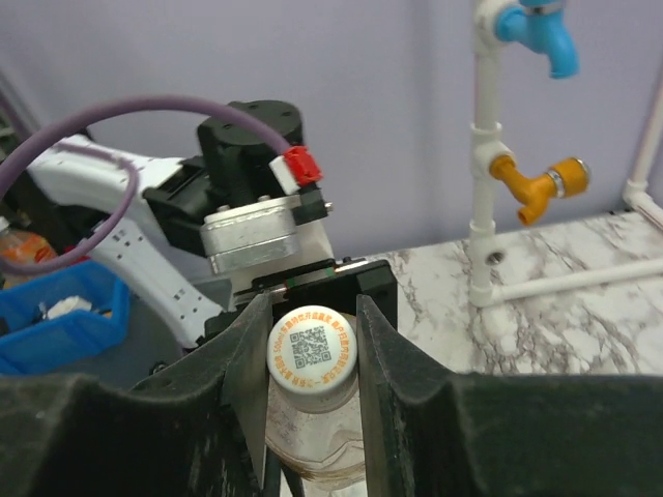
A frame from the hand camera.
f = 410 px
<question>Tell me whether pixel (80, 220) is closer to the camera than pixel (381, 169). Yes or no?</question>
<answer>yes</answer>
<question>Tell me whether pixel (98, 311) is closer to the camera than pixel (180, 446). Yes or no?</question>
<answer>no</answer>
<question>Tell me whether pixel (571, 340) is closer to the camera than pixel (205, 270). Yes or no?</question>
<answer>yes</answer>
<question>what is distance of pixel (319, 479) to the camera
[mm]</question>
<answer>161</answer>
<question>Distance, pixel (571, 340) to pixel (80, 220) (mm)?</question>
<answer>684</answer>
